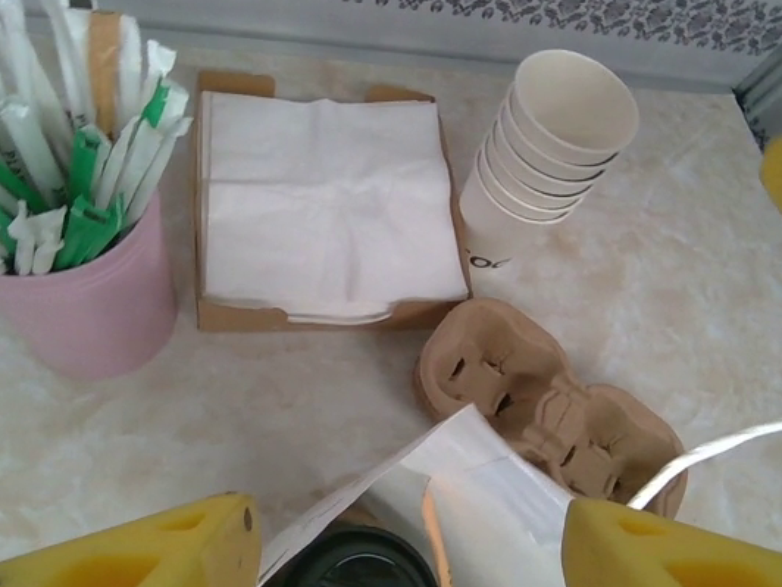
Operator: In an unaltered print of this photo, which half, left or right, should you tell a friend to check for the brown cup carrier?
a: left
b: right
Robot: b
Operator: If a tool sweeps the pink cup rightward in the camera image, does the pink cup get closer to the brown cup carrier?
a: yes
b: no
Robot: a
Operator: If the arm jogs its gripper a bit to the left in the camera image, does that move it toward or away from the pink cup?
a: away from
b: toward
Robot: b
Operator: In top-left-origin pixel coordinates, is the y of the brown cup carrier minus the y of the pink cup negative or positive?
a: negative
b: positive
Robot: b
